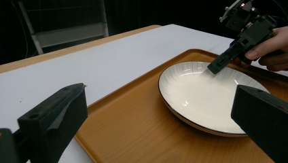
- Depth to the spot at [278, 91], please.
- 0.289 meters
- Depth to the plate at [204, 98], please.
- 0.258 meters
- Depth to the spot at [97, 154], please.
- 0.179 meters
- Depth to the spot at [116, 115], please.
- 0.229 meters
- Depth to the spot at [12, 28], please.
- 1.343 meters
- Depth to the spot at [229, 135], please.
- 0.177 meters
